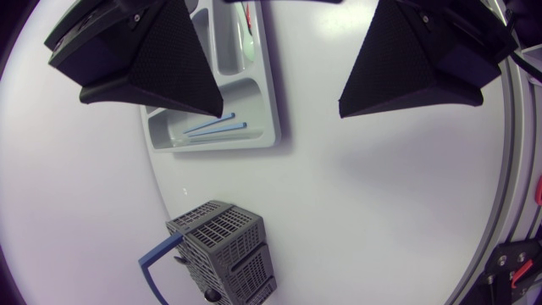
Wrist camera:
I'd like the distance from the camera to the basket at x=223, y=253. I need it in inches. About 9.8 inches.
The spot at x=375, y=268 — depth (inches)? About 8.6 inches.
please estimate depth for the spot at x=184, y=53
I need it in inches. About 2.4 inches.
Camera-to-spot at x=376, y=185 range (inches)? About 7.5 inches.
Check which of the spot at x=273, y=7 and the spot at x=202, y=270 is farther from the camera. The spot at x=202, y=270.
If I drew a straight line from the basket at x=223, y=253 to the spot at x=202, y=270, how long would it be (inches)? About 2.7 inches.
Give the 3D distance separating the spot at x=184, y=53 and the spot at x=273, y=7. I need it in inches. About 7.9 inches.
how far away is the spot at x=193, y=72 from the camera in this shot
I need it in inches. About 2.8 inches.
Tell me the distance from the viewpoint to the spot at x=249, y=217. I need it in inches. About 12.3 inches.
